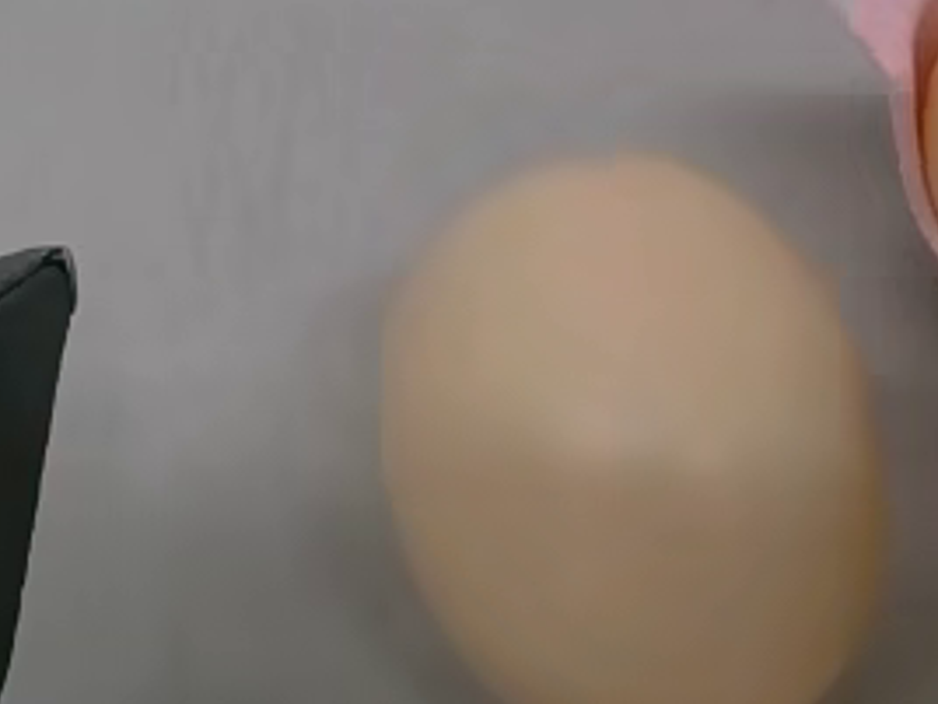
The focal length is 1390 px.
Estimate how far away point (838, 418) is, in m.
0.10
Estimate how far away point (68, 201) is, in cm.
13.8
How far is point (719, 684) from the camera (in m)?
0.10
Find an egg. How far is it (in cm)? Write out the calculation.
Location: (631, 457)
Edge pixels: (391, 510), (871, 430)
Size in the image = sqrt((871 - 391)^2 + (510 - 430)^2) = 487 px
Real size: about 3.5 cm
Distance from the camera = focal length * real size / size in the image = 1390 * 3.5 / 487 = 10.0 cm
